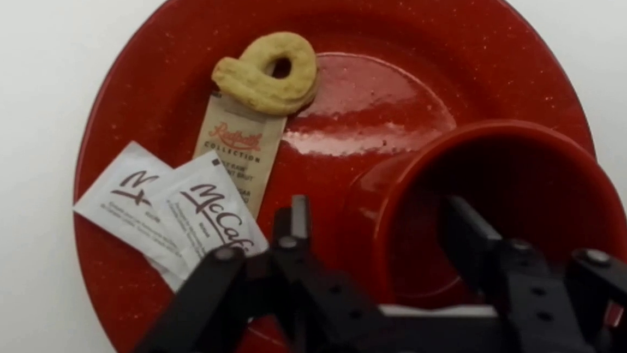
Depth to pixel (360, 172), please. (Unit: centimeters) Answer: 21.4
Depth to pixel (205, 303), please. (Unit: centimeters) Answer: 9.6
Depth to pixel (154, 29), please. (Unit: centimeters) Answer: 19.1
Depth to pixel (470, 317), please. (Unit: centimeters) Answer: 9.9
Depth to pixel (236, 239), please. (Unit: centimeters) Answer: 19.8
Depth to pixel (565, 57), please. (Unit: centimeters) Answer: 23.3
